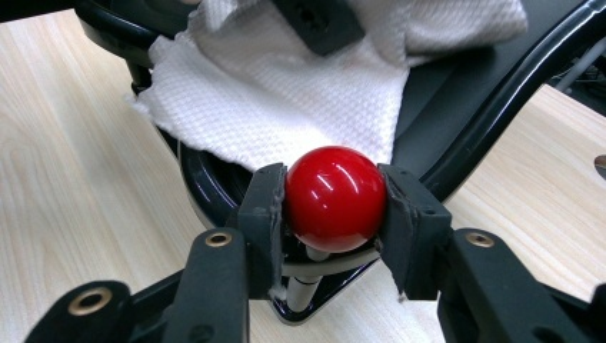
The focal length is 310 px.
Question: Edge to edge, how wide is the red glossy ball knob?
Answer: Around 2.6 centimeters, I'd say.

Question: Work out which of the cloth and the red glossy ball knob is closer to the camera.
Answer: The red glossy ball knob.

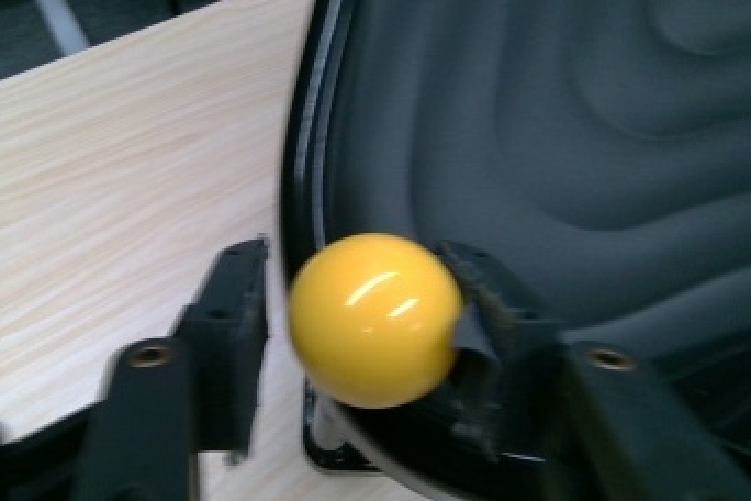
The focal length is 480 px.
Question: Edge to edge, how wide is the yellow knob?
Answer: Around 3.0 centimeters, I'd say.

